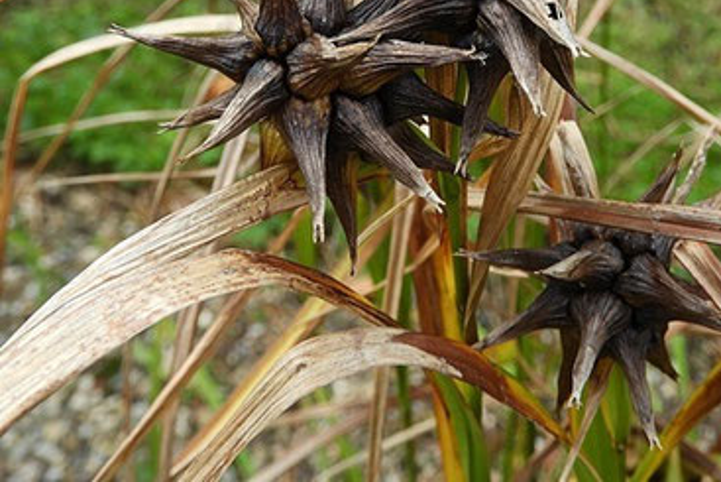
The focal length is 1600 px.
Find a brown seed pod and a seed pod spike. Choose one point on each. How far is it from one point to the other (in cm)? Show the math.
Brown seed pod: at (329, 71), depth ≈ 13.5 cm
Seed pod spike: at (201, 50), depth ≈ 13.7 cm
Offset across the image ≈ 1.1 cm
Depth offset = 13.7 - 13.5 = 0.2 cm
Distance = sqrt(offset across the image^2 + depth offset^2) = sqrt(1.1^2 + 0.2^2) = 1.1 cm
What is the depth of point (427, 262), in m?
0.18
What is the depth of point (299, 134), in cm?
13.8
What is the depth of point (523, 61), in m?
0.14
